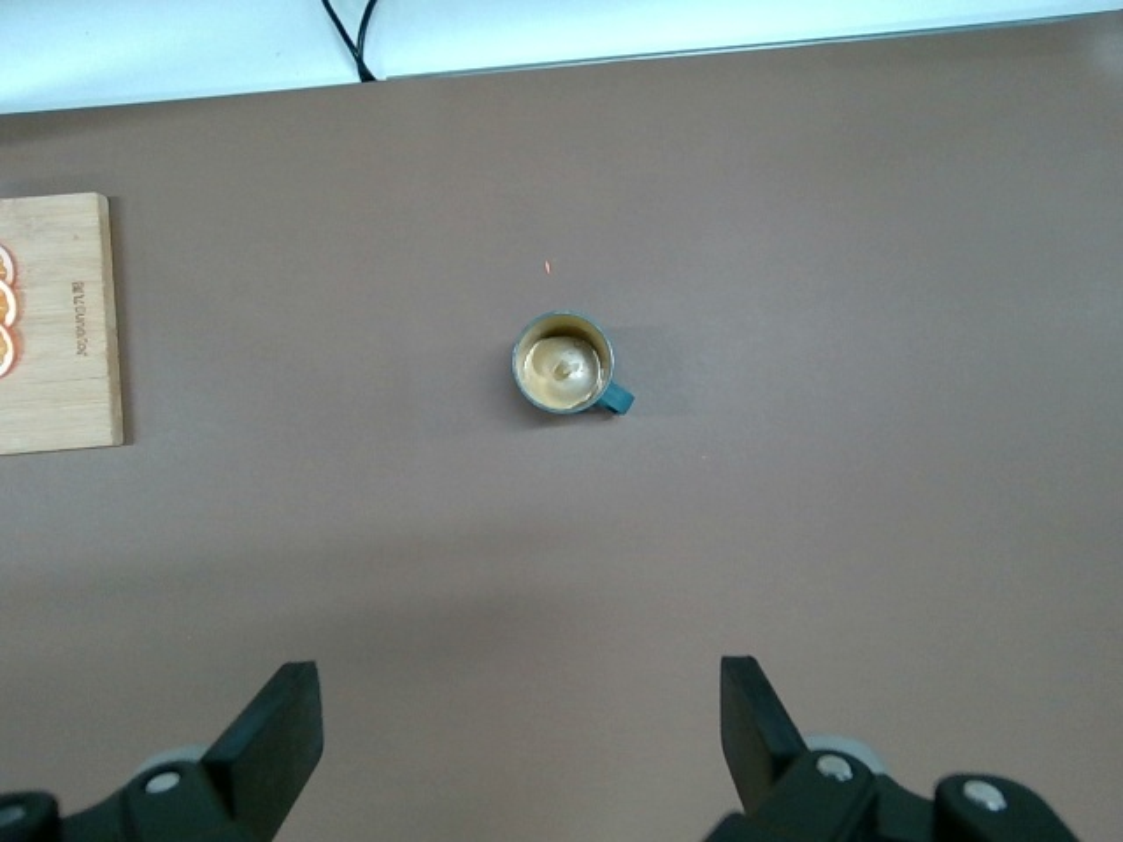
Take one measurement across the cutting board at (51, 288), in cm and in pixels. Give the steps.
True size ~ 23.7 cm
Endpoints: (46, 197), (62, 448)
Apparent size = sqrt((62 - 46)**2 + (448 - 197)**2) = 252 px
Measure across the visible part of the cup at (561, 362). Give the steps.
True size ~ 9.0 cm
Endpoints: (513, 362), (613, 362)
Apparent size = 613 - 513 = 100 px
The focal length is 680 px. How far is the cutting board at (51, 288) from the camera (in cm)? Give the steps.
Depth = focal length * true size / apparent size = 680 * 23.7 / 252 = 64.0 cm
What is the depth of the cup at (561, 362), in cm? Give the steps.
Depth = focal length * true size / apparent size = 680 * 9.0 / 100 = 61.2 cm
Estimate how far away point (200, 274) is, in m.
0.644
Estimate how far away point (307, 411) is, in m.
0.639
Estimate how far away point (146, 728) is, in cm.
63.3
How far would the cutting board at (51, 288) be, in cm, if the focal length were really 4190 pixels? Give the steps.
Depth = focal length * true size / apparent size = 4190 * 23.7 / 252 = 394.1 cm
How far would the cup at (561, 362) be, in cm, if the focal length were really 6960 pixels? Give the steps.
Depth = focal length * true size / apparent size = 6960 * 9.0 / 100 = 626.4 cm
